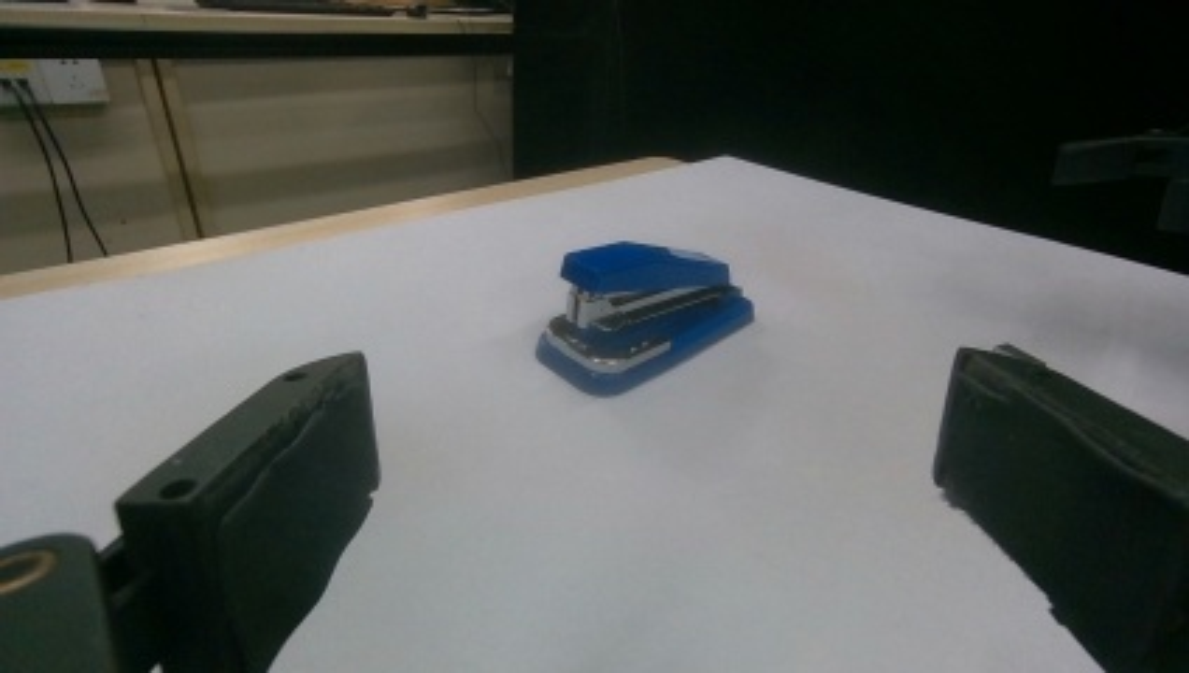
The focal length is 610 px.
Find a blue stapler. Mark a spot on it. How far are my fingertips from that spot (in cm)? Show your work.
Where the fingertips would meet: pixel (646, 377), depth: about 11.4 cm
Blue stapler: pixel (654, 304), depth: about 32.3 cm
Ahead = object depth - fingertip depth = 32.3 - 11.4 = 20.9 cm
Right of the fingertips: about 2.2 cm
Down from the fingertips: about -2.5 cm
Distance = sqrt(ahead^2 + right^2 + down^2) = sqrt(20.9^2 + 2.2^2 + (-2.5)^2) = 21.2 cm
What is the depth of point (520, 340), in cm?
33.2
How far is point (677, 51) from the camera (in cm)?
112.4
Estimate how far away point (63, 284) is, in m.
0.39
